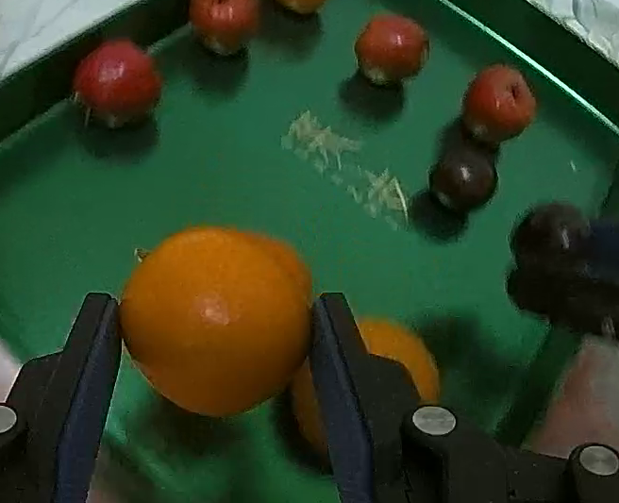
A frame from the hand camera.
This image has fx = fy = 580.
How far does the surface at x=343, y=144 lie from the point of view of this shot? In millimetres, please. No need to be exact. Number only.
241
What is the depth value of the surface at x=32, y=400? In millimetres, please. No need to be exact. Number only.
83
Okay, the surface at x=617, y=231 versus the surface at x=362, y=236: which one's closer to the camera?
surface at x=617, y=231
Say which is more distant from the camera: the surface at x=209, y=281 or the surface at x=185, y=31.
surface at x=185, y=31
